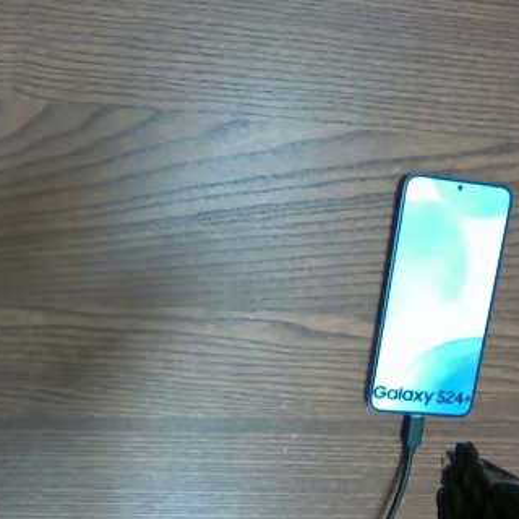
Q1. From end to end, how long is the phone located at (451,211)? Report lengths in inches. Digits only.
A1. 6.1

